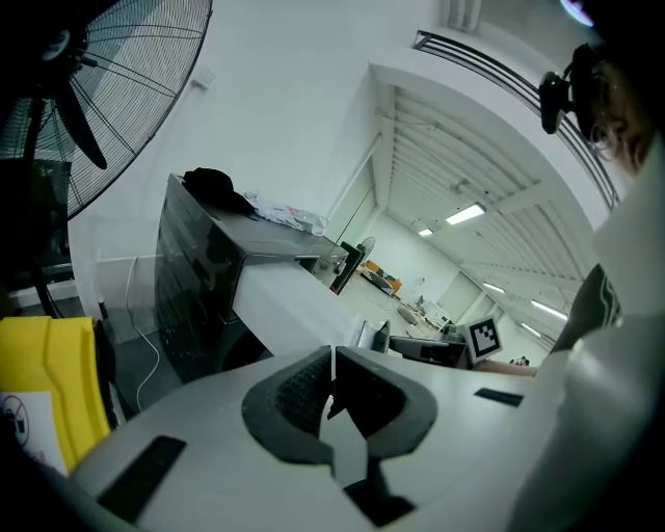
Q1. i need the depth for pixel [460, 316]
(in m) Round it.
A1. The camera is 4.78 m from pixel [460, 316].

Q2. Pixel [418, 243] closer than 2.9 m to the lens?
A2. no

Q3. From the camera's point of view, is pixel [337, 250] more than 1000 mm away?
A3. no

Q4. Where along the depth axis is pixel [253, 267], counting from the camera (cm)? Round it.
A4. Around 23 cm.

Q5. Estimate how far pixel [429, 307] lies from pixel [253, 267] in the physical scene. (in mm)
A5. It's about 5971 mm.

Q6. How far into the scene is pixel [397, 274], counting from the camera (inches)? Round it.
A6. Looks like 209 in.

